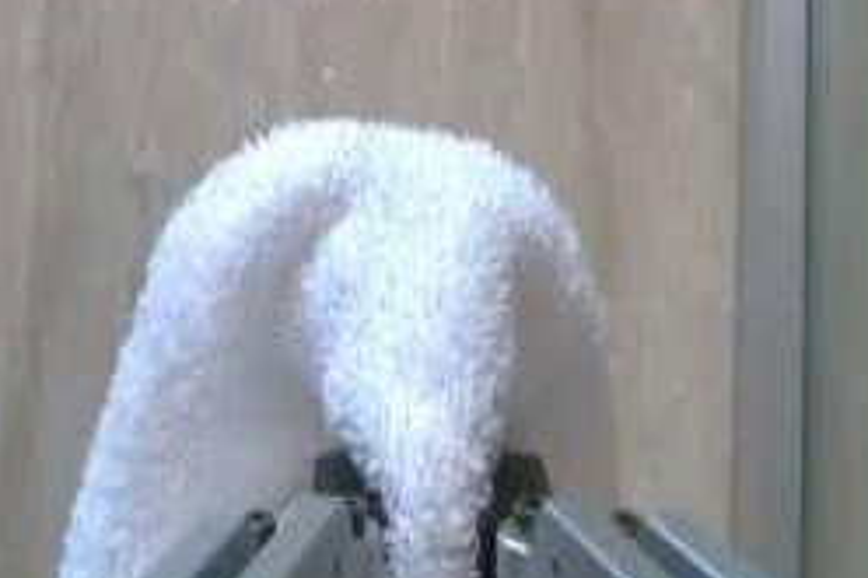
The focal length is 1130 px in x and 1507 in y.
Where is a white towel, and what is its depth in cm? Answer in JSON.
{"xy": [369, 289], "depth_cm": 20.2}
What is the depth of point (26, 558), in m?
0.651
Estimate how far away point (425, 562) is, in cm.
17.4
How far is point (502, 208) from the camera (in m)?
0.206
